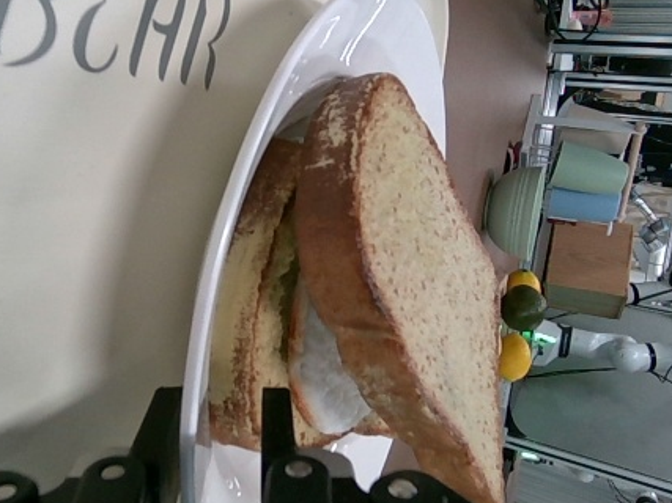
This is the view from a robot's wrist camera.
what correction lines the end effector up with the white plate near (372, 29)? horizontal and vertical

52 mm to the right, 118 mm up

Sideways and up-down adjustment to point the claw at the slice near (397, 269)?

51 mm to the right, 38 mm up

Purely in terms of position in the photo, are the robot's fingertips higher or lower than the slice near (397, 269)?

lower

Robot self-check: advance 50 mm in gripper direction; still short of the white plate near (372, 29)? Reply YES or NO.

YES

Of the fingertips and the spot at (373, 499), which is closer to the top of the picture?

the fingertips

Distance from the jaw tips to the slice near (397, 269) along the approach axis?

approximately 20 mm

